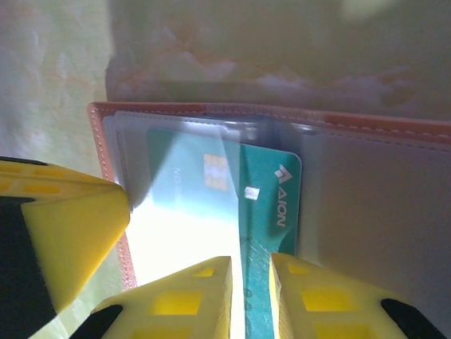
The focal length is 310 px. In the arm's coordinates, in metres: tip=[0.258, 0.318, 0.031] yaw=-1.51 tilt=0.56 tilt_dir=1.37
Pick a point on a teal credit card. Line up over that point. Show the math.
Teal credit card: pixel (268, 195)
Going straight down, the gripper lands at: (259, 260)
Error right in the picture ≈ 0.003 m
Error up in the picture ≈ 0.024 m
Picture right, in the arm's axes = (cos(yaw), sin(yaw)) = (cos(-1.51), sin(-1.51)) = (0.061, -0.998)
Picture up, in the arm's axes = (-sin(yaw), cos(yaw)) = (0.998, 0.061)
Move = error right × picture right + error up × picture up = 0.003 × (0.061, -0.998) + 0.024 × (0.998, 0.061) = (0.024, -0.002) m
Target = tip + move = (0.258, 0.318) + (0.024, -0.002) = (0.282, 0.316) m
Length of the move = √(0.024² + (-0.002)²) = 0.024 m
Lined up to begin with (within 0.02 m)? 0.024 ≥ 0.02, so no
